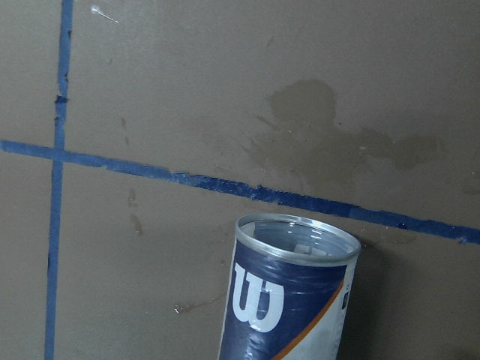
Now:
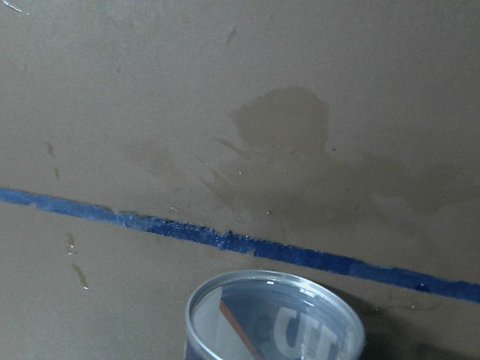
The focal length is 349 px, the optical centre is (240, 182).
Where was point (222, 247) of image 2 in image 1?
[254, 198]
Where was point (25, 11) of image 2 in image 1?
[115, 19]
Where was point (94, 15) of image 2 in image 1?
[168, 24]
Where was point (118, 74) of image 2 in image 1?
[184, 67]
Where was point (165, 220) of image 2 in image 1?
[210, 178]
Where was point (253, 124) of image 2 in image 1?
[282, 105]
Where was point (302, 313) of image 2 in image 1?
[313, 248]
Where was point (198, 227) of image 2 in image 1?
[236, 183]
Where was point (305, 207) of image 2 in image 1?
[318, 166]
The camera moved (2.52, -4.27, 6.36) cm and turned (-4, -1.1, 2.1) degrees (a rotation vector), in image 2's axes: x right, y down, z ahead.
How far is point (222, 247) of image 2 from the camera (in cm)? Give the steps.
In image 1: (254, 198)
Lens distortion: small
Without the rotation = (254, 198) rotated by (4, 1.1, -2.1) degrees = (261, 173)
Parallax in y = 173 - 247 = -74 px
Pixels from centre = 173 - 182 = -9 px
Depth = (focal length * move down - pixels from centre * move ahead) / parallax = (349 * (-4.27) - (-9) * 6.36) / (-74) = (-1490.23 - (-57.24)) / (-74) = -1432.99 / (-74) = 19.4 cm
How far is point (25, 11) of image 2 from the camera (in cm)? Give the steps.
In image 1: (115, 19)
Lens distortion: small
Without the rotation = (115, 19) rotated by (4, 1.1, -2.1) degrees = (112, -6)
Parallax in x = 112 - 25 = 87 px
Pixels from centre = 112 - 240 = -128 px
Depth = (focal length * move right - pixels from centre * move ahead) / parallax = (349 * 2.52 - (-128) * 6.36) / 87 = (879.48 - (-814.08)) / 87 = 1693.56 / 87 = 19.5 cm
